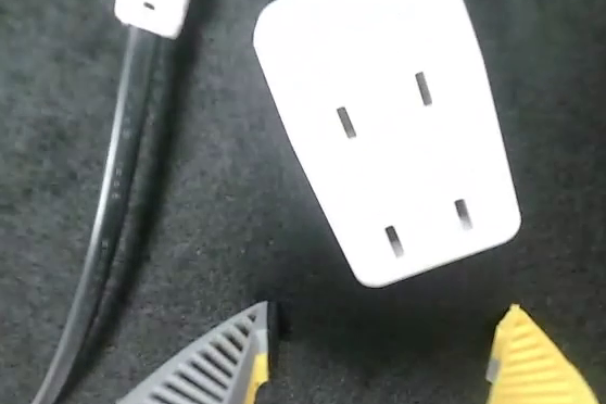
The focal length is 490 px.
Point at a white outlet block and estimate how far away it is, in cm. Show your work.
Pixel: (398, 138)
Opposite edges: (296, 152), (489, 82)
Size in pixels = √((489 - 296)² + (152 - 82)²) = 205 px
Physical size ≈ 3.0 cm
Depth = focal length · physical size / size in pixels = 490 · 3.0 / 205 = 7.2 cm
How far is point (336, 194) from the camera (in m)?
0.080
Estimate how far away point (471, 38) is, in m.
0.070
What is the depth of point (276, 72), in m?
0.071
